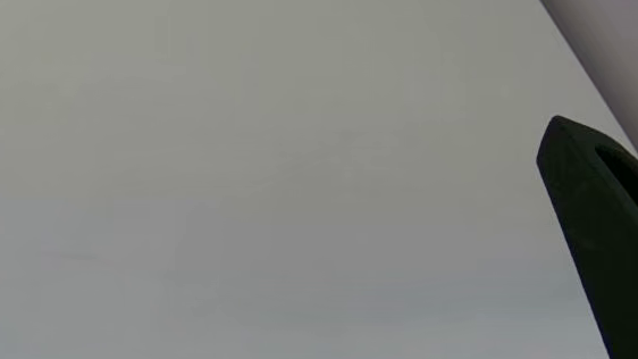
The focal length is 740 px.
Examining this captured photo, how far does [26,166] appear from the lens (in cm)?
43.4

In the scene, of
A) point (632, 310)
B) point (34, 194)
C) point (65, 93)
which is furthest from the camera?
point (65, 93)

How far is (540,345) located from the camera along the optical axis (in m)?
0.389

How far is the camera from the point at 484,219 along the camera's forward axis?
454 millimetres

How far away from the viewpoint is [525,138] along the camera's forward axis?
519 millimetres

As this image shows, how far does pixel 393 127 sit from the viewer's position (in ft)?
1.672

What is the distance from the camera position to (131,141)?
464 millimetres

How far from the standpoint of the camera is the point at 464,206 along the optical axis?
460 millimetres

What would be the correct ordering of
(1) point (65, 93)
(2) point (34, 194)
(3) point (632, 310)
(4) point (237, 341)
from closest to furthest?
1. (3) point (632, 310)
2. (4) point (237, 341)
3. (2) point (34, 194)
4. (1) point (65, 93)

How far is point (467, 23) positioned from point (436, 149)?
0.178 m

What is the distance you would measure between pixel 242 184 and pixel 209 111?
7.5cm

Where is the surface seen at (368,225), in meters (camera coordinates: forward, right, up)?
(0.437, 0.026, -0.027)

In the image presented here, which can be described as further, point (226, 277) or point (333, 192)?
point (333, 192)

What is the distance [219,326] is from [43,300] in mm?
92

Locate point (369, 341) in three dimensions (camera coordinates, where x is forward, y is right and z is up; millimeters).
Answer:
(375, 23, -80)

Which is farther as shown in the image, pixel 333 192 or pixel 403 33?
pixel 403 33

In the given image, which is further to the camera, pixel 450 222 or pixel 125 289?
pixel 450 222

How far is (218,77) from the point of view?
1.735 ft

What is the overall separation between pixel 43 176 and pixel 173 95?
0.380 ft

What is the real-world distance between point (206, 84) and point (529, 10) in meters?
0.299

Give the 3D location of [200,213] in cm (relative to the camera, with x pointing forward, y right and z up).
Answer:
(42.5, -7.0, -2.0)

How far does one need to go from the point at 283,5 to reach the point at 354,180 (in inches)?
8.67

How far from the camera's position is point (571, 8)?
66.4cm
